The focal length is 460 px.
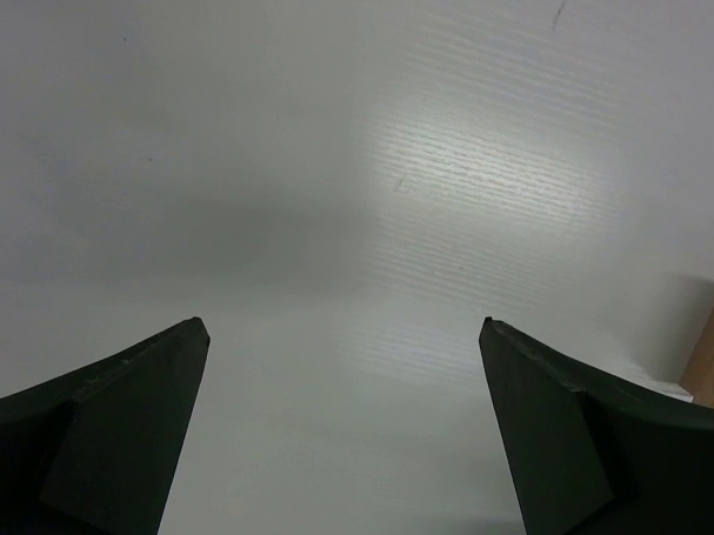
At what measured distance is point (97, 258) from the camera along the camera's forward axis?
0.240 metres

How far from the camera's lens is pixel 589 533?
81 mm

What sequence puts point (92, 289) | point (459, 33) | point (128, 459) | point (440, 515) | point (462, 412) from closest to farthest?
1. point (128, 459)
2. point (459, 33)
3. point (92, 289)
4. point (462, 412)
5. point (440, 515)

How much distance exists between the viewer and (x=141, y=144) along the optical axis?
0.733 feet

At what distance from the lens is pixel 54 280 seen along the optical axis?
0.792ft

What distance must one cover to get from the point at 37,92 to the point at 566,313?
0.988 ft

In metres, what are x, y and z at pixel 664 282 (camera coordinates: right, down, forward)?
(0.186, 0.009, 0.275)

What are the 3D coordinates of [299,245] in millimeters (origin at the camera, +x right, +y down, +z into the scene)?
(-31, -12, 247)

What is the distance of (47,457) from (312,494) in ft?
0.846

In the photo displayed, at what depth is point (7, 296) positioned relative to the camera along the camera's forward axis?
0.242 metres

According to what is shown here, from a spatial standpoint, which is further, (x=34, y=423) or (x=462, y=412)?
(x=462, y=412)

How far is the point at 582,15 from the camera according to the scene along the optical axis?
22.2 centimetres

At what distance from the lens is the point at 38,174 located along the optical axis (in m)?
0.224

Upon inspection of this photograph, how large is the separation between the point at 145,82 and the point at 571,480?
0.747 feet

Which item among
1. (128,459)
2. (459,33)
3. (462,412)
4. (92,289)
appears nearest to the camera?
(128,459)

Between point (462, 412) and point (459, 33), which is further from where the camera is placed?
point (462, 412)

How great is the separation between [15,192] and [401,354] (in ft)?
0.717

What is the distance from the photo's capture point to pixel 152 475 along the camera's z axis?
4.41 inches

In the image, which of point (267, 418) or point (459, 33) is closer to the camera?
point (459, 33)

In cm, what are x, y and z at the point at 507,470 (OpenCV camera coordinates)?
(10.4, 14.0, 31.3)

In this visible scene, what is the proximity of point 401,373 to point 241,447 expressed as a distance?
110mm

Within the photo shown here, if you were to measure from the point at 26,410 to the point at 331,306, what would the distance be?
0.617ft

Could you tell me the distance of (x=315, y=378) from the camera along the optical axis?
0.275 m
